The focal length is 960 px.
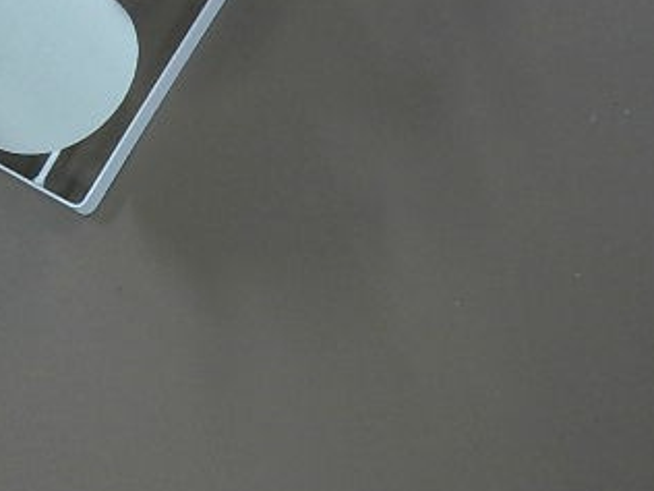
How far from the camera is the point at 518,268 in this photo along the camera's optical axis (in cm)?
43.2

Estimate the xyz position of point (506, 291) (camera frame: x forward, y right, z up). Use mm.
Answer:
(430, 80, -20)

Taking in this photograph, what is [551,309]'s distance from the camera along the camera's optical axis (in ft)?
1.402

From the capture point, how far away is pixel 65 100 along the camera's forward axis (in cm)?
35.0

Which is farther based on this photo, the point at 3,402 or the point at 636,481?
the point at 3,402

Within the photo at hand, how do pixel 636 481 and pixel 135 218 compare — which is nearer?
pixel 636 481

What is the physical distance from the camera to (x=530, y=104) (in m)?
0.447

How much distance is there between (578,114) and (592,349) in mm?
108

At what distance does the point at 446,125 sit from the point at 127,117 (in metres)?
0.152

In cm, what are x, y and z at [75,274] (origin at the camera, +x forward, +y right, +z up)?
(44.7, -11.7, -1.3)

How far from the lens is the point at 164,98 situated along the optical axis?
46.2cm

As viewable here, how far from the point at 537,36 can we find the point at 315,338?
177 millimetres

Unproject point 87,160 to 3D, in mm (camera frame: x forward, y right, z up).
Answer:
(457, -114, 40)

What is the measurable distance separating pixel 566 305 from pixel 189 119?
0.195 meters

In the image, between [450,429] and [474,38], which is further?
[474,38]

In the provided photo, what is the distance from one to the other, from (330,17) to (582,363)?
20.0 cm

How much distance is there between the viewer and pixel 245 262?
44.2cm

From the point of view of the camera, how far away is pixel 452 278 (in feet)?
1.422

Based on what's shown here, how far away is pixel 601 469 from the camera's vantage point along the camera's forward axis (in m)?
0.412

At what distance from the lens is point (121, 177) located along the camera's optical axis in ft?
1.494

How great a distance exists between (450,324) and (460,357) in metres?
0.015
